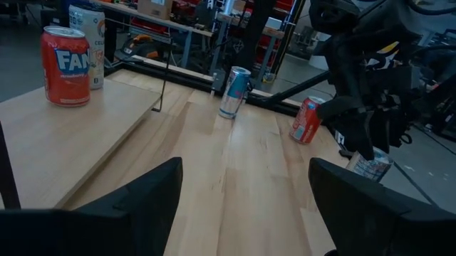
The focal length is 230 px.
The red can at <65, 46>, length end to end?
4.9 in

